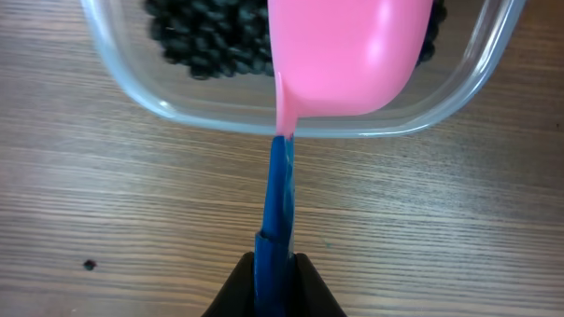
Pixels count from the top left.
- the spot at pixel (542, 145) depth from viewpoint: 21.6 cm
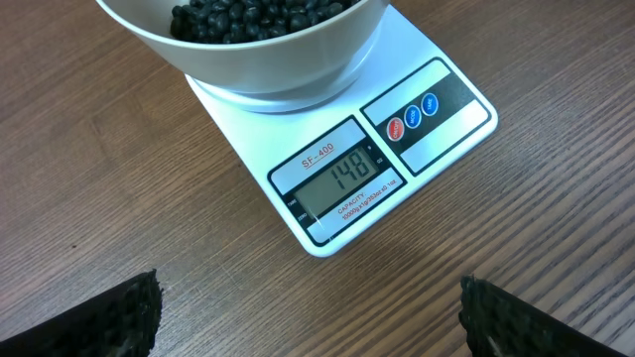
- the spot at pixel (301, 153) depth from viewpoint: 20.1 cm
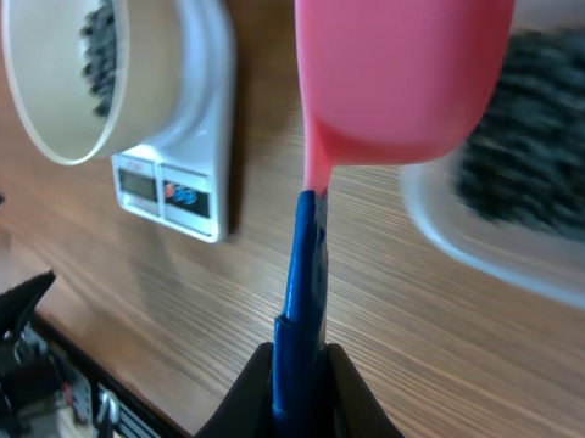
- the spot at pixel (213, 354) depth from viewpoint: 40.2 cm
